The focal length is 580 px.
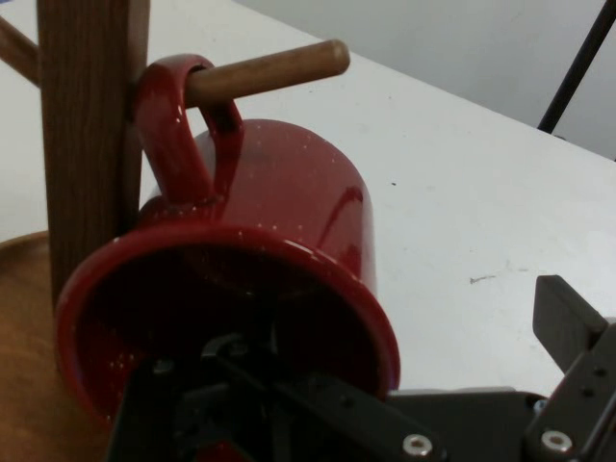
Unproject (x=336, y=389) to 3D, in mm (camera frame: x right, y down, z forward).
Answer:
(5, 31, 113)

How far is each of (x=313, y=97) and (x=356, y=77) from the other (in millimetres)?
76

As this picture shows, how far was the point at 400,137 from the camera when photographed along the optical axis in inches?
19.44

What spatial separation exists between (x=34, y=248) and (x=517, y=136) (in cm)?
43.7

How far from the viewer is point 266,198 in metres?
0.165

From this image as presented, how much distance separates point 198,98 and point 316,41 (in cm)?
46.1

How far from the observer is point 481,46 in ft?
2.918

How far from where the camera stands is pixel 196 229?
147 millimetres

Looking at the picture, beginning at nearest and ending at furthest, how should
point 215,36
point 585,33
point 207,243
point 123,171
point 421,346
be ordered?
1. point 207,243
2. point 123,171
3. point 421,346
4. point 215,36
5. point 585,33

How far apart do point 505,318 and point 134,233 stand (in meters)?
0.262

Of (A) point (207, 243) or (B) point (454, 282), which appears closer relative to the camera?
(A) point (207, 243)

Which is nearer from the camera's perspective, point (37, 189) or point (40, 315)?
point (40, 315)

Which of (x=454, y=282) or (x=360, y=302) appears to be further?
(x=454, y=282)

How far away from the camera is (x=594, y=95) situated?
85.9 centimetres

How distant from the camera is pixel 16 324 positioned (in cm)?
24.8

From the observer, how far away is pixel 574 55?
2.836 ft

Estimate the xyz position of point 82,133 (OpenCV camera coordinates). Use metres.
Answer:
(-0.064, -0.027, 0.165)

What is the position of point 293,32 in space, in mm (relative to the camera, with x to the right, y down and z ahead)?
(-16, -205, 604)

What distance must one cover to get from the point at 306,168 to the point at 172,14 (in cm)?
43.5

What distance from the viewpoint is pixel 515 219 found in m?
0.437

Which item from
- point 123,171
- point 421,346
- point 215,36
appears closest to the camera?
point 123,171

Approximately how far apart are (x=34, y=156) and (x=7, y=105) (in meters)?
0.060

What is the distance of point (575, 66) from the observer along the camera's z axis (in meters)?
0.650
